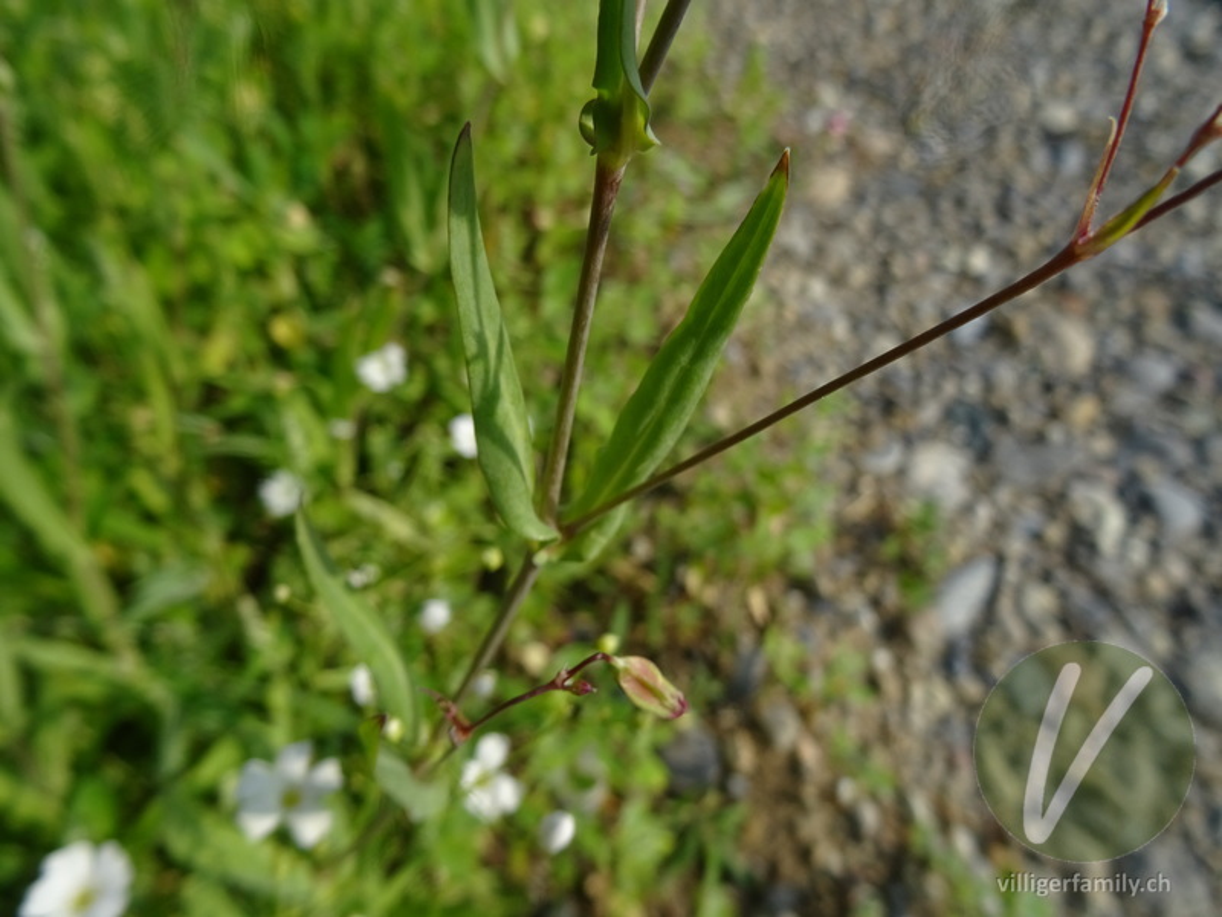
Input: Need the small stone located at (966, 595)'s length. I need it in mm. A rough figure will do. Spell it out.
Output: Twenty-one millimetres
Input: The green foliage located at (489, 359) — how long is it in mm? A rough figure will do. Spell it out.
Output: Forty millimetres
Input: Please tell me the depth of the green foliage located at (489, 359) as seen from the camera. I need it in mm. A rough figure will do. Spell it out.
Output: One hundred nine millimetres
